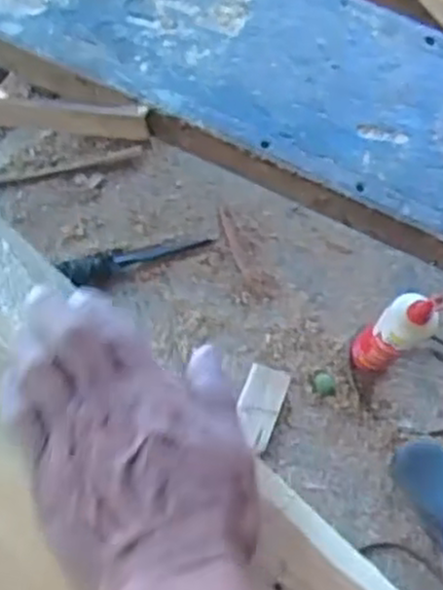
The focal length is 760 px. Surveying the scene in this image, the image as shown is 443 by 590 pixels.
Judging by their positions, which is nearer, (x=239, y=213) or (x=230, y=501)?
(x=230, y=501)

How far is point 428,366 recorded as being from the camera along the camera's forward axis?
1241 mm

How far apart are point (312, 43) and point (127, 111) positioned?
23.0 centimetres

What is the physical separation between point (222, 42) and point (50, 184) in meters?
0.559

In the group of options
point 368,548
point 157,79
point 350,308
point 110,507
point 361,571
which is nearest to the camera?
point 110,507

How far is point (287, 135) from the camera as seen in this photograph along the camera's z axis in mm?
798

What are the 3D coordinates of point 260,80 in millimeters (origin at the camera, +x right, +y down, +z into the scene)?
(42, -235, 828)

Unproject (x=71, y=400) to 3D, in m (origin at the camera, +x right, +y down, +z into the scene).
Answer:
(-0.065, 0.046, 0.329)

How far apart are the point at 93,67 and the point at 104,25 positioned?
0.229ft

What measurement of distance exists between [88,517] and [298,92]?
2.030 feet

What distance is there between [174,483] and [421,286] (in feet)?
3.293

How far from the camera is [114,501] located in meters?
0.311

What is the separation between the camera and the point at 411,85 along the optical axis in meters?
0.851

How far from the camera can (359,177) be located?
0.785 m

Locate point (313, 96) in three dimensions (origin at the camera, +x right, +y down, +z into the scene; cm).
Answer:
(10.0, -21.6, 82.8)

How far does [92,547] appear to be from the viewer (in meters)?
0.308

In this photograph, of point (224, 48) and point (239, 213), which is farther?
point (239, 213)

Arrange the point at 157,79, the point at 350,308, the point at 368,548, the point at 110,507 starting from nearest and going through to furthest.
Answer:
the point at 110,507, the point at 157,79, the point at 368,548, the point at 350,308

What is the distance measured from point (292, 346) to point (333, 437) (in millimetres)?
155

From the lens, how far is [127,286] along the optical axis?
1.229 meters

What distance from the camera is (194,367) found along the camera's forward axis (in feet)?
1.211

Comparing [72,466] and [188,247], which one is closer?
[72,466]

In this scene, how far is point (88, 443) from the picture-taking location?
12.68 inches
